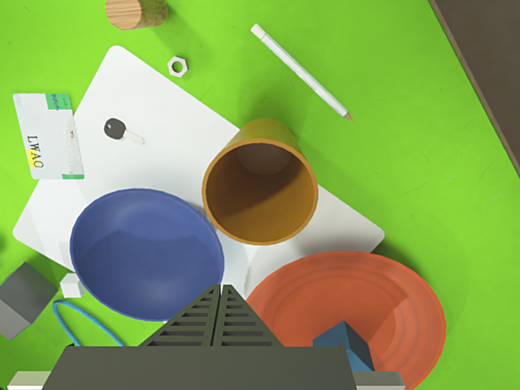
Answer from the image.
Query: What about the plate at pixel (359, 301), within 70 cm of the jaw tips? (yes/no)
Result: yes
Query: In the wrist camera image, does the gripper need to move up or down to point straight at point (447, 109)?
Result: It's up.
Query: sideways move needed to align with the cylinder? [cm] Roughly is fine.
Result: Roughly 7 cm left for the cylinder.
Query: Which way is the nut from the hand, and how far along each of the hand's axes? [cm] Roughly is fine.
Result: Move the gripper 6 cm left, 6 cm up and 26 cm forward.
Query: Which is nearer to the fingertips of the gripper, the cup or the key?
Result: The cup sits closer.
Query: Tell me the sideways distance I'd have to cover to line up with the card. [cm] Roughly is fine.
Result: It's 18 cm left.
Query: my fingertips and the bowl at pixel (145, 253), less than 80 cm apart? (yes/no)
Result: yes
